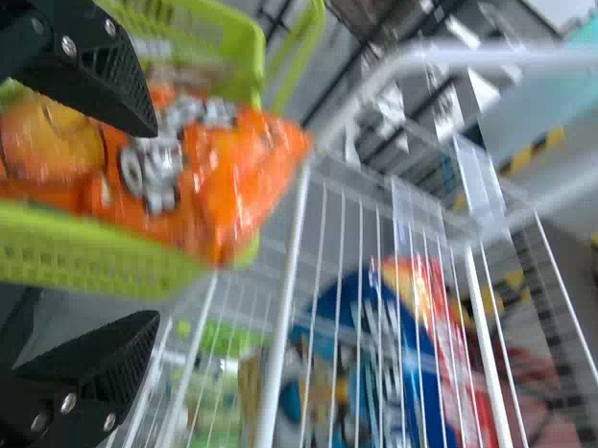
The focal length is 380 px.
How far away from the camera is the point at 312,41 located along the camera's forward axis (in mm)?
351

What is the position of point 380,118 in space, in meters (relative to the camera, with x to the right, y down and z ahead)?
(0.541, -0.702, 2.497)

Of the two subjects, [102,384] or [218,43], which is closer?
[102,384]

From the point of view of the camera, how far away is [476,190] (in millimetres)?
1644

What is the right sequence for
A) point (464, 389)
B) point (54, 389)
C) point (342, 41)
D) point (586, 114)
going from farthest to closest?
point (342, 41), point (586, 114), point (464, 389), point (54, 389)

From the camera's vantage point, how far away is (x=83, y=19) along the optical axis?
0.110 meters

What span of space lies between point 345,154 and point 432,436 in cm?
184.8

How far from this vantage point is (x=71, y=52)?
10.7 cm

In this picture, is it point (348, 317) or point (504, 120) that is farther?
point (504, 120)

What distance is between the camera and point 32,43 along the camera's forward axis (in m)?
0.095

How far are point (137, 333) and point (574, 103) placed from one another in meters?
2.104

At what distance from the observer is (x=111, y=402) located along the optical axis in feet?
0.408

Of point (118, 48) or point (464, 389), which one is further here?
point (464, 389)

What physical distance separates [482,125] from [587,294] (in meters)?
1.391

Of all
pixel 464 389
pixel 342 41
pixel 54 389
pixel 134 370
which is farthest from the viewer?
pixel 342 41

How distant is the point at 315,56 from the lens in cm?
253.2

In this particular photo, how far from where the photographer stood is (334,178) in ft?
6.566

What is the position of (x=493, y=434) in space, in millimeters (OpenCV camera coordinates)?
(190, 206, 365)

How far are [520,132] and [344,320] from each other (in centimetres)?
189.2

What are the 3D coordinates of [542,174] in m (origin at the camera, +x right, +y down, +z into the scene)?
(1.114, -0.229, 1.700)

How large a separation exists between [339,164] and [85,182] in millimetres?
1885

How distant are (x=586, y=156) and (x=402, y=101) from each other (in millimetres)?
1516

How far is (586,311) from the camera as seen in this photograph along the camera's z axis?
98.4cm
